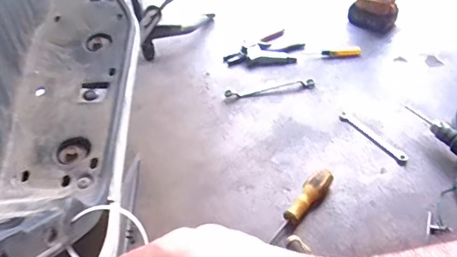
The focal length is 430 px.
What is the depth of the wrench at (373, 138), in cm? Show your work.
Edge pixels: (341, 113), (407, 162)
True size parallel to the image plane ≈ 15.1 cm
Size in the image = √((407 - 341)² + (162 - 113)²) = 82 px
Distance = focal length × true size / size in the image = 430 × 15.1 / 82 = 79.2 cm
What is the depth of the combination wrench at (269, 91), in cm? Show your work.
Edge pixels: (224, 96), (314, 81)
True size parallel to the image plane ≈ 19.3 cm
Size in the image = √((314 - 224)² + (96 - 81)²) = 91 px
Distance = focal length × true size / size in the image = 430 × 19.3 / 91 = 91.2 cm
